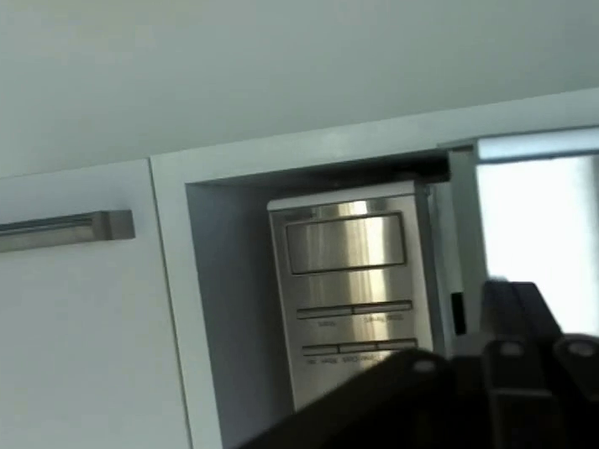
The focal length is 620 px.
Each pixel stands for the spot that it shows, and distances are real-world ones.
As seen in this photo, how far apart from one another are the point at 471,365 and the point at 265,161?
237mm

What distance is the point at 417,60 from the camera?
68.4 centimetres

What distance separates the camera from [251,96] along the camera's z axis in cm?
74.7

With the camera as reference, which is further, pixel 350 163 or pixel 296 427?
pixel 350 163

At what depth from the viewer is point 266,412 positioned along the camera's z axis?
0.396m

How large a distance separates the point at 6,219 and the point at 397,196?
0.235 metres

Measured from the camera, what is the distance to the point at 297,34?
0.726m

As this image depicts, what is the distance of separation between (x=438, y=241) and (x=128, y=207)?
179 mm

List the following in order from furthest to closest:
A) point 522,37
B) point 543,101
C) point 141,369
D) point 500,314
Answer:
1. point 522,37
2. point 141,369
3. point 543,101
4. point 500,314

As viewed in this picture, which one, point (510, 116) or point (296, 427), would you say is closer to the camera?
point (296, 427)

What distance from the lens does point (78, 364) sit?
389 mm

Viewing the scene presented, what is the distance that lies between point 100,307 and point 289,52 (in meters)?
0.440

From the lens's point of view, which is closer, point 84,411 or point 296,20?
point 84,411

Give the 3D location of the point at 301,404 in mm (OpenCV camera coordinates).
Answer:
(2, 105, 361)

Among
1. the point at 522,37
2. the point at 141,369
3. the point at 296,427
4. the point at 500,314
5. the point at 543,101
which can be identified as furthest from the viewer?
the point at 522,37

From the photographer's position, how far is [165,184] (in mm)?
365

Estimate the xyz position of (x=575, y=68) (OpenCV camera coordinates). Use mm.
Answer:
(295, -169, 633)

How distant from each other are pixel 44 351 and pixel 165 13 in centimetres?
50.4

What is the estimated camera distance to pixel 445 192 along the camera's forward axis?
0.360m

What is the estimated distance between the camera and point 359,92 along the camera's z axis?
70.5 centimetres

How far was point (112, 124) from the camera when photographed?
2.645 ft

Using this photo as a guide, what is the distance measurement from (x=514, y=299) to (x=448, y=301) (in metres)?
0.215

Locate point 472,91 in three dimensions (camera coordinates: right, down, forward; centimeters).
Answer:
(19.1, -14.7, 66.6)
